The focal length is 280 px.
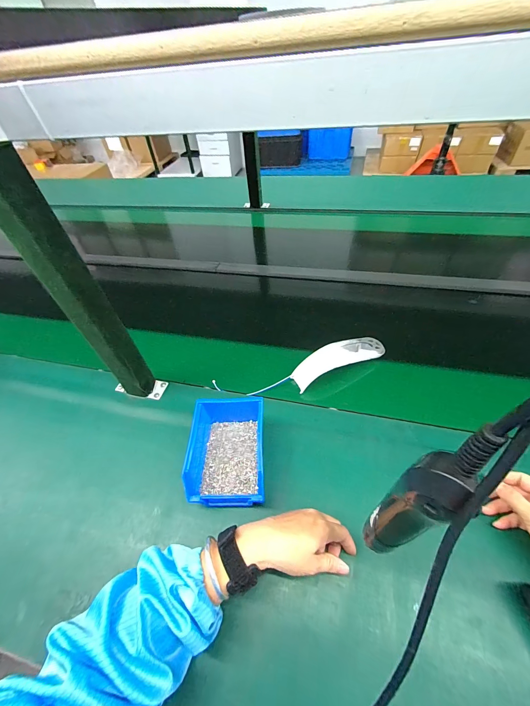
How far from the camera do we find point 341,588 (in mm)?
341

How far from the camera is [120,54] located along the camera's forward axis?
0.21 m

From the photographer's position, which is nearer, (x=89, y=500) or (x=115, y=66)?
(x=115, y=66)

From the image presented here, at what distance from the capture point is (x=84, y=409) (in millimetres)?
538

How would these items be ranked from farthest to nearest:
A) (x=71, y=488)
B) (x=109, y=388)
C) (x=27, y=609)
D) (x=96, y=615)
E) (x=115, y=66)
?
(x=109, y=388), (x=71, y=488), (x=27, y=609), (x=96, y=615), (x=115, y=66)

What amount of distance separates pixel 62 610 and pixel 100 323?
0.36m

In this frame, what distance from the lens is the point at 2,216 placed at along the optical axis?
297 mm

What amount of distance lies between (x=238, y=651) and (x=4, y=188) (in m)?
0.55

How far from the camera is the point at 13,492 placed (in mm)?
446

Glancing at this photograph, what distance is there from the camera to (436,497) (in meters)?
0.15

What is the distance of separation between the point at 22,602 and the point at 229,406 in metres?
0.35

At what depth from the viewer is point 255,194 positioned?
104.2 cm

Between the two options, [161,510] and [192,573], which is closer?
[192,573]

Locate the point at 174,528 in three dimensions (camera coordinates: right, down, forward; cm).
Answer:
(-12.6, 24.5, 39.4)

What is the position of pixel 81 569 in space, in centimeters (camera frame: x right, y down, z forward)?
(-24.3, 28.6, 37.4)

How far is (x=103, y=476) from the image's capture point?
451 mm

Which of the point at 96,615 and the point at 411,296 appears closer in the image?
the point at 96,615

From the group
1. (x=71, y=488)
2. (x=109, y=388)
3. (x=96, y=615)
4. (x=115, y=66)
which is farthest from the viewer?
(x=109, y=388)

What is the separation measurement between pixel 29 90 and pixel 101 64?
7.7 centimetres

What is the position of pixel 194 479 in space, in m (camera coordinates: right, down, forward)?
(-0.100, 0.178, 0.399)

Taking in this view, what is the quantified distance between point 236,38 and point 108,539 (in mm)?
551

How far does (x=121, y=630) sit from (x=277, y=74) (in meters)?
0.51

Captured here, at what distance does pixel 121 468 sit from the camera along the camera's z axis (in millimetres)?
455
